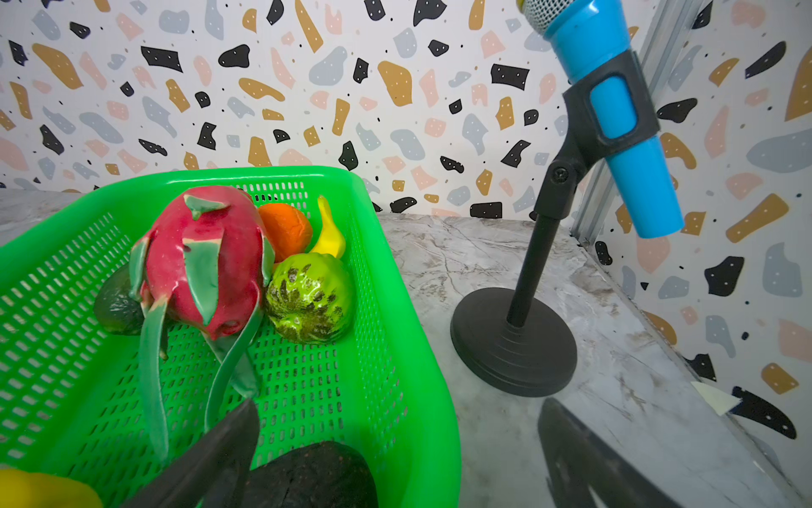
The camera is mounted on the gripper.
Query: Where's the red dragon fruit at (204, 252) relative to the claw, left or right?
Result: left
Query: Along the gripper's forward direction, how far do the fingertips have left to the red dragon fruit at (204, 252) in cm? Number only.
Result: 11.4
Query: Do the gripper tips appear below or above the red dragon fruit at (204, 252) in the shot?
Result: below
